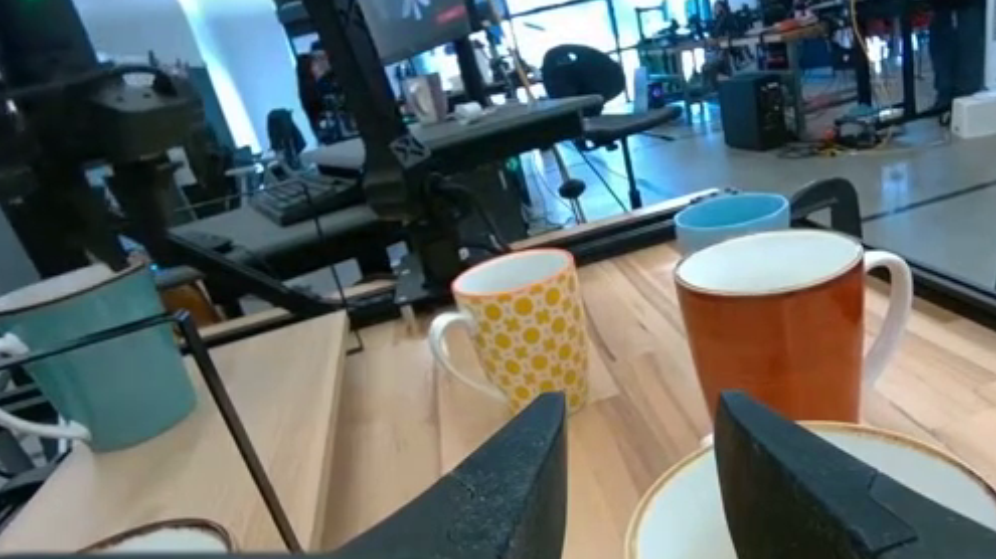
Bucketing x into two bins where bin 0 is the left half, which does the reddish-brown mug at (773, 282) fall in, column 1 or column 0?
(a) column 0 (b) column 1
Answer: b
From the camera's angle, does the reddish-brown mug at (773, 282) head right if it's pushed away from the yellow-patterned mug at (518, 296)?
(a) yes (b) no
Answer: a
